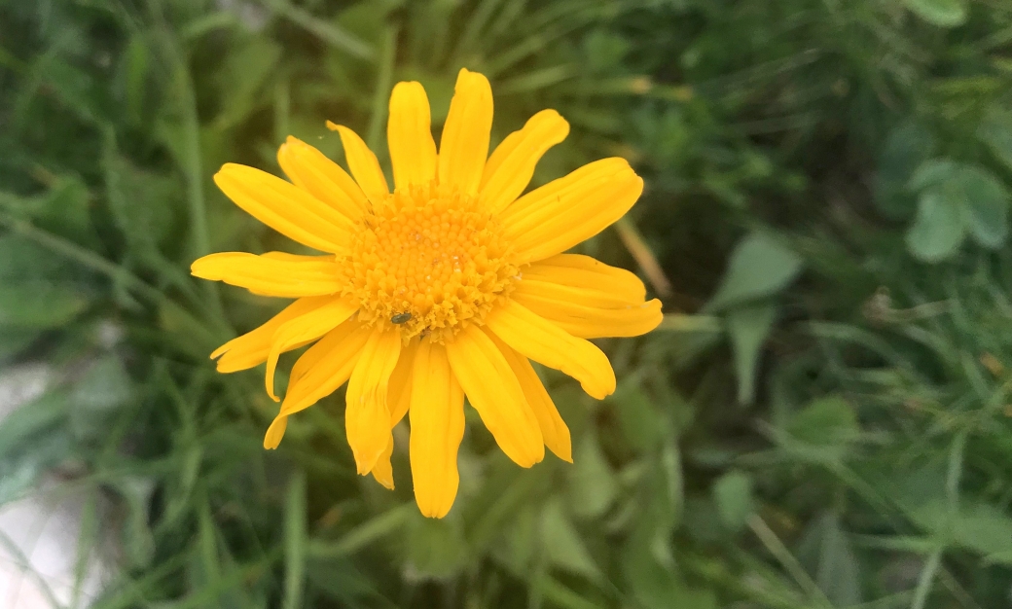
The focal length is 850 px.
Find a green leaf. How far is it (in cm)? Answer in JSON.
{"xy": [749, 343], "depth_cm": 16.7}
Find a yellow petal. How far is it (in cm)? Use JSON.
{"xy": [434, 430], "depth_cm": 11.0}
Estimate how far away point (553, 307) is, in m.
0.116
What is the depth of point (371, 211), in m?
0.120
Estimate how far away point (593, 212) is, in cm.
11.5
